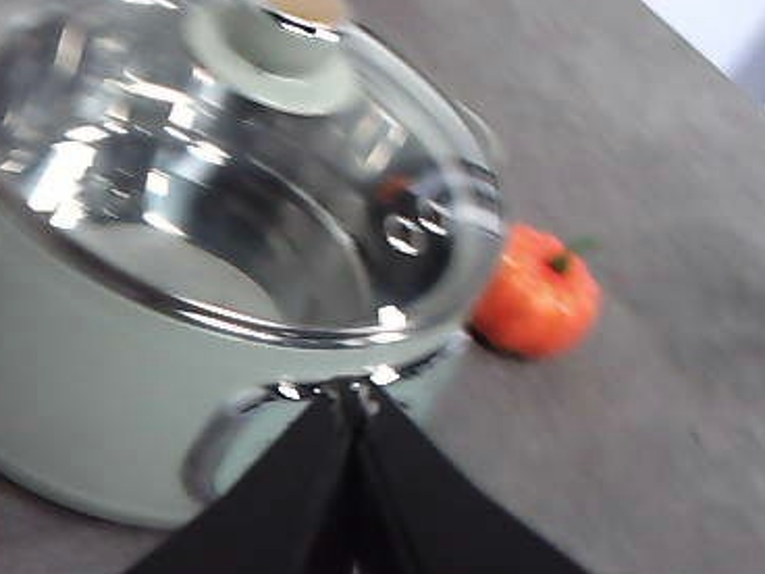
**Question:** Imagine someone sliding the pot at (90, 406) over to the pumpkin. Right or left, in the image?
1. right
2. left
**Answer:** 1.

**Question:** Down or up: in the picture, where is the pumpkin compared with the pot at (90, 406)?
1. up
2. down
**Answer:** 1.

**Question:** With the pot at (90, 406) as the destination, does the pumpkin travel closer to the camera or farther from the camera?
1. farther
2. closer
**Answer:** 2.

